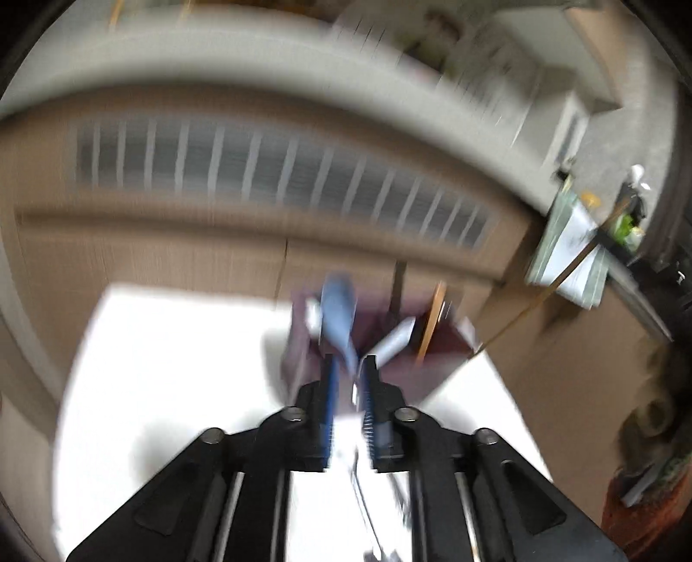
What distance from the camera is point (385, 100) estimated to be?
0.20m

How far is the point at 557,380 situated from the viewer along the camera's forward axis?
63.4 cm

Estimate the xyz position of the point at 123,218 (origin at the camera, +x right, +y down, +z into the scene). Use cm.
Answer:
(-25.3, -8.3, 21.4)

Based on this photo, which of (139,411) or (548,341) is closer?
(139,411)

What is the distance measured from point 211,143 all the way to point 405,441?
0.27 metres

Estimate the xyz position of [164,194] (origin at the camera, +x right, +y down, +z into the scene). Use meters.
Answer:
(-0.190, -0.102, 0.215)

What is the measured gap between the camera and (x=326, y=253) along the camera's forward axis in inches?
12.93

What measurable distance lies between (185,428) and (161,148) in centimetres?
26.8

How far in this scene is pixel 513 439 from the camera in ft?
0.96

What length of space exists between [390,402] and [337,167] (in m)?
0.24

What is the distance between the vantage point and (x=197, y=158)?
0.21 meters

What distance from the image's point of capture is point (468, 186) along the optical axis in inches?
12.23

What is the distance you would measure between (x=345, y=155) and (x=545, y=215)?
0.38 m

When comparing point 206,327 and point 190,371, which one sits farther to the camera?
point 206,327

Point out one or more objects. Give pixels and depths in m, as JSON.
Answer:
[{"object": "purple utensil holder", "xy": [303, 346], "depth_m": 0.193}, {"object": "wooden stick", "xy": [430, 324], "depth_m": 0.284}, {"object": "white cloth-covered table", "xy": [152, 368], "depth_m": 0.214}, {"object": "thin metal spoon handle", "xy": [360, 496], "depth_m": 0.196}, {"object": "blue spoon", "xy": [340, 311], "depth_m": 0.240}]

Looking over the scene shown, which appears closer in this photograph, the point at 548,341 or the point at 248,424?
the point at 248,424

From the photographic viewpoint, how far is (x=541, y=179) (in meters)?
0.30

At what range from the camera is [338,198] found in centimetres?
28.0
